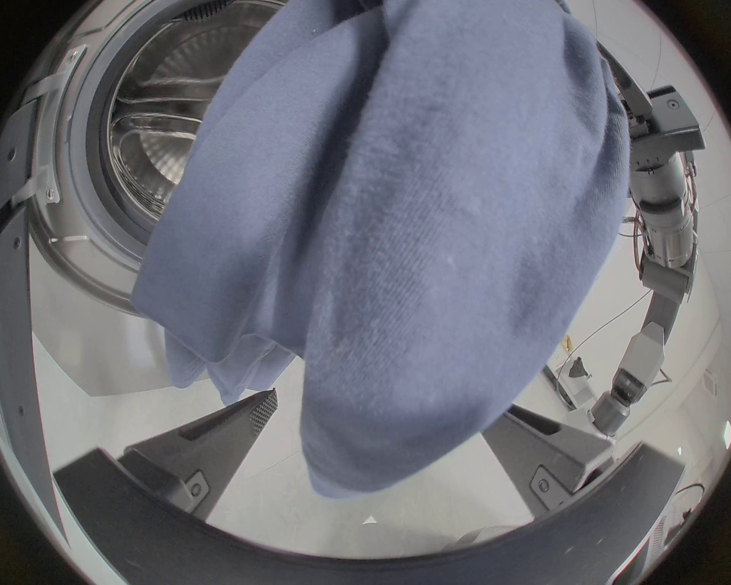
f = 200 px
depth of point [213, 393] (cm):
34
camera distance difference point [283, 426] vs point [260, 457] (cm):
8
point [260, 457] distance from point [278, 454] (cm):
4
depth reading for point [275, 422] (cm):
37
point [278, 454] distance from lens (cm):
32
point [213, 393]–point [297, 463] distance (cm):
24
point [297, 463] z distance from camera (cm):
33
